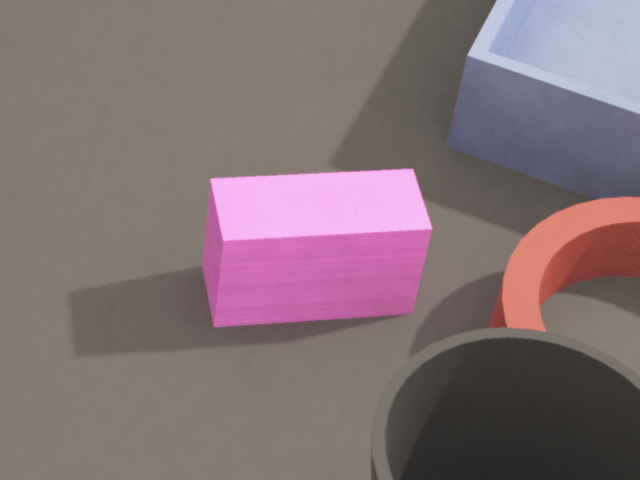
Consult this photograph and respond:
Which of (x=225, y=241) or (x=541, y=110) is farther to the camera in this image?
(x=541, y=110)

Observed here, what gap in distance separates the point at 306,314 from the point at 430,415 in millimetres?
101

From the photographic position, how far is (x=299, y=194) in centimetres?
47.0

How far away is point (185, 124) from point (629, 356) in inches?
6.30

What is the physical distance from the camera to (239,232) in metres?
0.456

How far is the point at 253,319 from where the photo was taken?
1.576 ft

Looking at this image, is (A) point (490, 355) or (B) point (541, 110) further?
(B) point (541, 110)

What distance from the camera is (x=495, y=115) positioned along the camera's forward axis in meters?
0.529

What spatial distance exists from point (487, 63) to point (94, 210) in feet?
0.426

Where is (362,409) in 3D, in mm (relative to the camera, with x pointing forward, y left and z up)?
(465, -12, -47)

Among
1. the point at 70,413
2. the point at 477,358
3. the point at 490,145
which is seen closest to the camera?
the point at 477,358

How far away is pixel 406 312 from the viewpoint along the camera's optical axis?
1.611 ft

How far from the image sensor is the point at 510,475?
409mm

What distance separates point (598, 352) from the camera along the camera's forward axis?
1.253 ft

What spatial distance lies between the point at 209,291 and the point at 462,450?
0.364 feet

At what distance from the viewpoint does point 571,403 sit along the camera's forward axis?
0.390 m

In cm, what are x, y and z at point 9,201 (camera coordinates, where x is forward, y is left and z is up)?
(50.5, 9.4, 1.2)
